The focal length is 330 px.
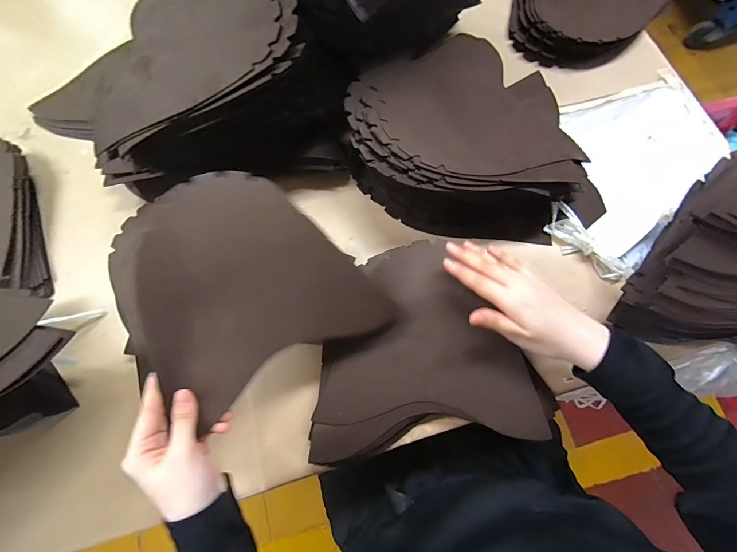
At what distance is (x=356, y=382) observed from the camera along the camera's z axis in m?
0.383

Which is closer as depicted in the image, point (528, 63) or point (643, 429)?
point (643, 429)

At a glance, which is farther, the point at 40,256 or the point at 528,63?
the point at 528,63

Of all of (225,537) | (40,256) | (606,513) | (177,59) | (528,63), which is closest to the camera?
(225,537)

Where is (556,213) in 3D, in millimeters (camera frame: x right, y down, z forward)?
(262, -87, 460)

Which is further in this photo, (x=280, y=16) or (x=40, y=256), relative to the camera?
(x=40, y=256)

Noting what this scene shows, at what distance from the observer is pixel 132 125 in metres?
0.372

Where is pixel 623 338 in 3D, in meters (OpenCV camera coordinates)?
(0.251, 0.061, 0.325)

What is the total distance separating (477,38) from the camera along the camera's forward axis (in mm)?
475

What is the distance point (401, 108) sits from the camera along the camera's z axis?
0.393m

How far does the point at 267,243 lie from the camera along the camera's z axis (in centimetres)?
35.5

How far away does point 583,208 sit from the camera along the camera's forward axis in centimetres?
46.3

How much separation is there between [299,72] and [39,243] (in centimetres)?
44.2

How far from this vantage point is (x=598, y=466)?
1032 millimetres

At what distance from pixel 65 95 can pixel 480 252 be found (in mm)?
698

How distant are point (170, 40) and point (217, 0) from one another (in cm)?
7.5

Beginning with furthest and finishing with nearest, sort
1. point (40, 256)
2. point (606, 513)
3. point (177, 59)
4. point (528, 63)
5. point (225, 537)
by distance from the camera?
point (528, 63) > point (40, 256) > point (177, 59) > point (606, 513) > point (225, 537)

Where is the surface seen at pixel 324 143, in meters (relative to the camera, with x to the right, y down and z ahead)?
(-0.060, -0.181, 0.451)

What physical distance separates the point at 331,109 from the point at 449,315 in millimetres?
300

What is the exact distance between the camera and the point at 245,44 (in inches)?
14.48

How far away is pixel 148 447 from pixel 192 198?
229mm

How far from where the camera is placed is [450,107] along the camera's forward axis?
1.334 ft

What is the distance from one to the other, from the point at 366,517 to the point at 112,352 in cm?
42.0
